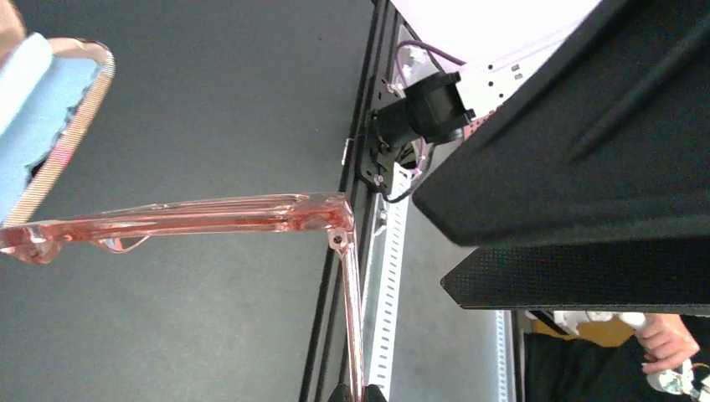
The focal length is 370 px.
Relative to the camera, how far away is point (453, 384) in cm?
55.2

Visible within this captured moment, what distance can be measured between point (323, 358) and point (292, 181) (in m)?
0.191

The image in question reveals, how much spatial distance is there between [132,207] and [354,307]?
232 millimetres

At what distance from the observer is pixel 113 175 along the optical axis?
0.888 ft

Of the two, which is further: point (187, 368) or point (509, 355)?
point (509, 355)

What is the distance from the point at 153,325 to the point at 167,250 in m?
0.056

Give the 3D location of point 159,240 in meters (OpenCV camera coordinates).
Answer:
(-0.156, 0.029, 0.285)

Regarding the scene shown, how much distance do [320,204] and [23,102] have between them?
0.784ft

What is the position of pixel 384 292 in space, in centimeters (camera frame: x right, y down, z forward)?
(3.5, 11.6, 47.5)

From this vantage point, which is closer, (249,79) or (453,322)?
(249,79)

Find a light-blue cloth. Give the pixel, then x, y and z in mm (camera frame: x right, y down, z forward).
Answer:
(33,113), at (-206, -57, 228)

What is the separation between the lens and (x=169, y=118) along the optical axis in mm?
314

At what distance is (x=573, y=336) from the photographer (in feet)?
3.143

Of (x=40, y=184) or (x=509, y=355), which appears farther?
(x=509, y=355)

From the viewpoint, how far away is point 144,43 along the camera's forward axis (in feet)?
1.022

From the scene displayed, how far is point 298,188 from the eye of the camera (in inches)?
16.08

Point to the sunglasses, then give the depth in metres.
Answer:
(210, 214), 0.112 metres

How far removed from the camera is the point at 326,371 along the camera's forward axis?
1.242 ft

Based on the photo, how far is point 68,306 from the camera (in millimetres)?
233

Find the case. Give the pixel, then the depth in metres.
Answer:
(80, 126), 0.220 metres
